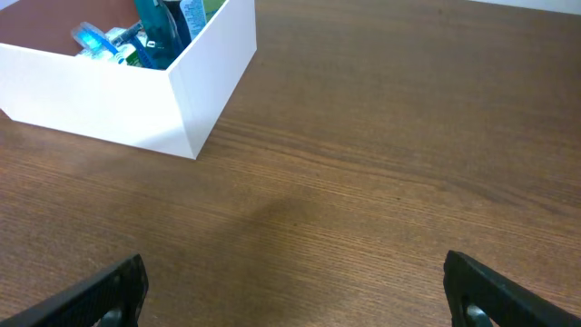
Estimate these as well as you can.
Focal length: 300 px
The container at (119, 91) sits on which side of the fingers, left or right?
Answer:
left
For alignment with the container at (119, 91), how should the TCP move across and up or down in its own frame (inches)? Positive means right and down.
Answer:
-4.9, -1.2
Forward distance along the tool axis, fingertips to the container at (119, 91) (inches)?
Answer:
5.7
